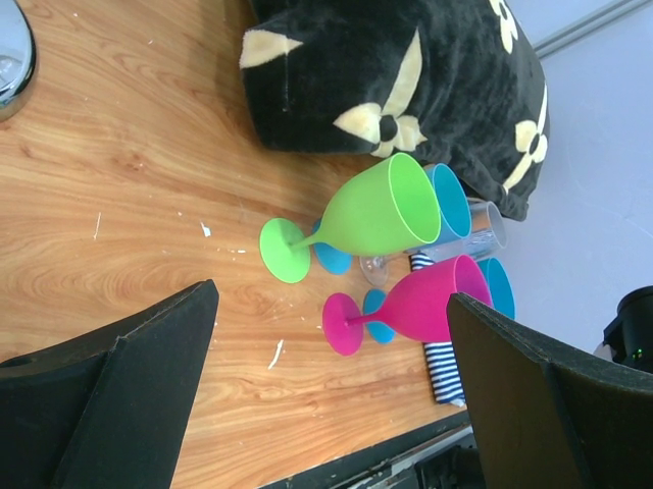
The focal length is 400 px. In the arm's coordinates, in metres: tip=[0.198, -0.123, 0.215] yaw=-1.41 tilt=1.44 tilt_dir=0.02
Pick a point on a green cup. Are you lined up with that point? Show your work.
Green cup: at (384, 213)
Where the gripper would land if lowered straight down: (105, 368)
Gap right in the picture ≈ 0.118 m
Gap up in the picture ≈ 0.125 m
Picture right, in the arm's axes = (cos(yaw), sin(yaw)) = (cos(-1.41), sin(-1.41)) = (0.160, -0.987)
Picture up, in the arm's axes = (-sin(yaw), cos(yaw)) = (0.987, 0.160)
Move = gap right × picture right + gap up × picture up = 0.118 × (0.160, -0.987) + 0.125 × (0.987, 0.160) = (0.142, -0.096) m
New position = tip + move = (0.198, -0.123) + (0.142, -0.096) = (0.340, -0.219) m
Length of the move = √(0.142² + (-0.096)²) = 0.171 m
Lined up (within 0.02 m)? 0.171 ≥ 0.02, so no
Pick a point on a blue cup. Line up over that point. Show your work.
Blue cup: at (493, 270)
Where the gripper would land if lowered straight down: (105, 368)
Gap right in the picture ≈ 0.338 m
Gap up in the picture ≈ 0.157 m
Picture right, in the arm's axes = (cos(yaw), sin(yaw)) = (cos(-1.41), sin(-1.41)) = (0.160, -0.987)
Picture up, in the arm's axes = (-sin(yaw), cos(yaw)) = (0.987, 0.160)
Move = gap right × picture right + gap up × picture up = 0.338 × (0.160, -0.987) + 0.157 × (0.987, 0.160) = (0.209, -0.308) m
New position = tip + move = (0.198, -0.123) + (0.209, -0.308) = (0.407, -0.431) m
Length of the move = √(0.209² + (-0.308)²) = 0.372 m
Already lined up (within 0.02 m)? 0.372 ≥ 0.02, so no
